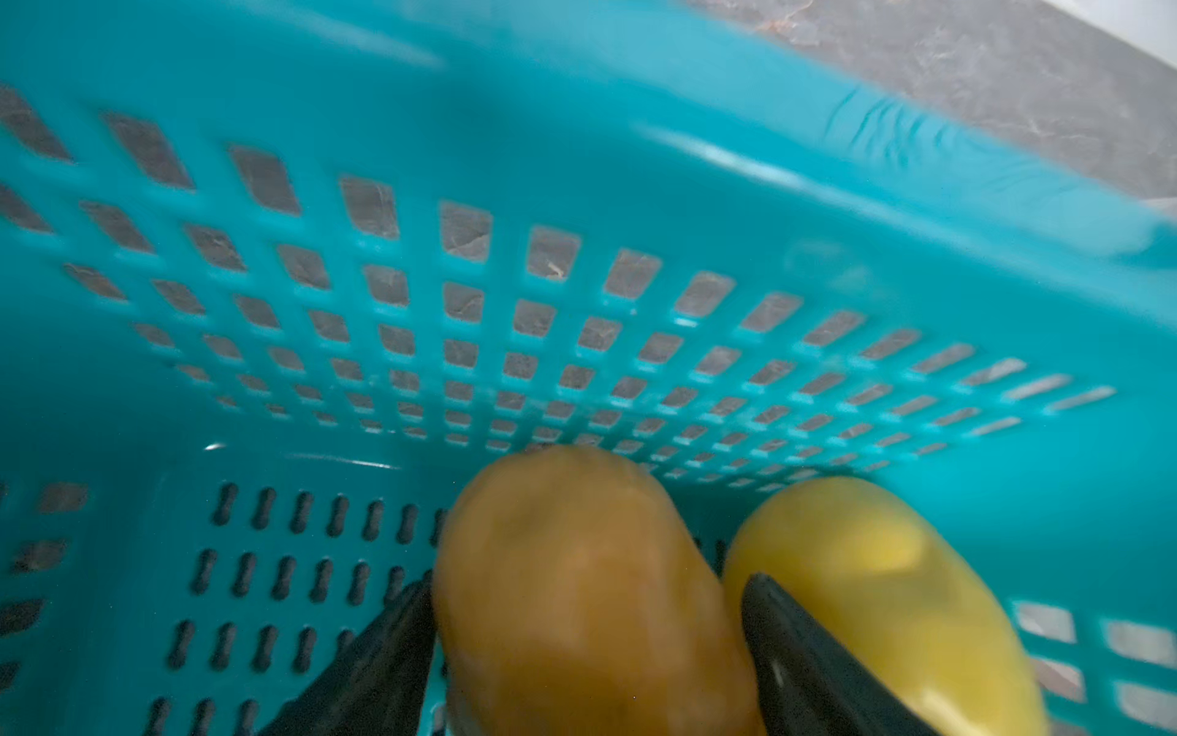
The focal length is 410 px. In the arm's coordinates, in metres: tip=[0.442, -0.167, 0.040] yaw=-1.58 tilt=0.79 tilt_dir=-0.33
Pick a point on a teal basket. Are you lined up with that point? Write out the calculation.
Teal basket: at (390, 241)
Where the gripper would land, going straight down: (585, 604)
Gap right in the picture ≈ -0.041 m
Gap up in the picture ≈ 0.052 m
Picture right, in the arm's axes = (cos(yaw), sin(yaw)) = (cos(-1.58), sin(-1.58)) = (-0.009, -1.000)
Picture up, in the arm's axes = (-sin(yaw), cos(yaw)) = (1.000, -0.009)
Move = gap right * picture right + gap up * picture up = -0.041 * (-0.009, -1.000) + 0.052 * (1.000, -0.009) = (0.052, 0.041) m
Target = tip + move = (0.442, -0.167) + (0.052, 0.041) = (0.494, -0.126) m
Length of the move = sqrt(0.052^2 + 0.041^2) = 0.066 m
Lined up (within 0.02 m)? 0.066 >= 0.02, so no
